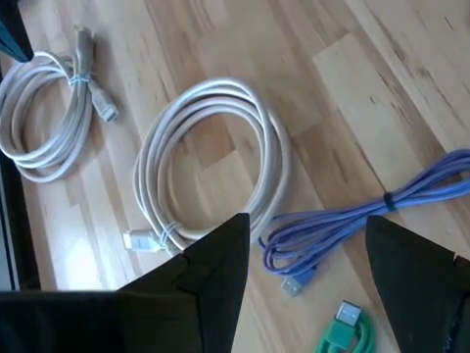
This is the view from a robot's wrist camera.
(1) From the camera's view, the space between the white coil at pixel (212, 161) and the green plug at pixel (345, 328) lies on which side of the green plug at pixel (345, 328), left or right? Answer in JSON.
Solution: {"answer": "left"}
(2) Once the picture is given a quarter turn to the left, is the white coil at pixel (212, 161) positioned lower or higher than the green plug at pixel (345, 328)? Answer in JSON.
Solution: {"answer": "lower"}
